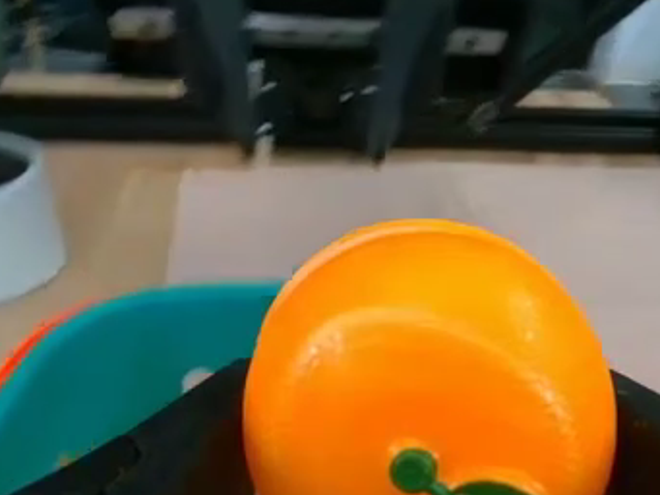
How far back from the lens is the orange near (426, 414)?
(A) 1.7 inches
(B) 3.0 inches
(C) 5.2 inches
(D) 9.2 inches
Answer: B
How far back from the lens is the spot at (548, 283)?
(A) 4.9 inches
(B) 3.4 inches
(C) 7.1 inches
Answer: B
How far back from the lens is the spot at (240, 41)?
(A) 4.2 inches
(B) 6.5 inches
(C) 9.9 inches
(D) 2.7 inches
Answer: C
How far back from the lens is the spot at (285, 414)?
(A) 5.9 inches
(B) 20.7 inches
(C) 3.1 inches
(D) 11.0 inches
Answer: C
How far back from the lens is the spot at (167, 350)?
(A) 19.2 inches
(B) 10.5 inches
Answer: B
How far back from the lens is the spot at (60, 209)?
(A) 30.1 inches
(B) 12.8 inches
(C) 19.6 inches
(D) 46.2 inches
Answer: C
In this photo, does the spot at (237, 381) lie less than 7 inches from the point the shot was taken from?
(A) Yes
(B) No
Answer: A
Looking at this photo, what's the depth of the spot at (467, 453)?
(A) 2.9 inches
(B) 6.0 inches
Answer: A
